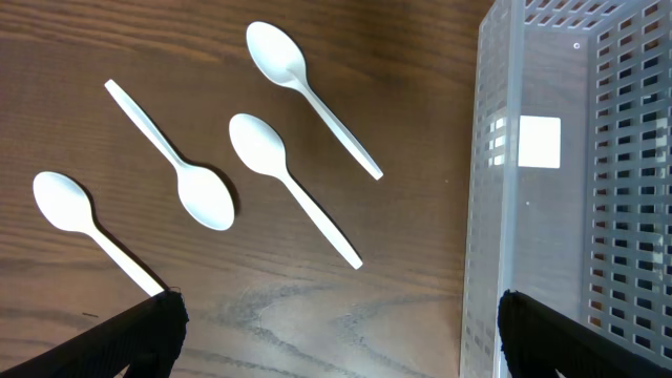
If this photo were mirrored left to right, would the white spoon @ (202, 188) end up on the right half?
yes
To come at the white spoon @ (202, 188) from its side facing away from the gripper, should you approach it from its left or right, in the camera's view?
left
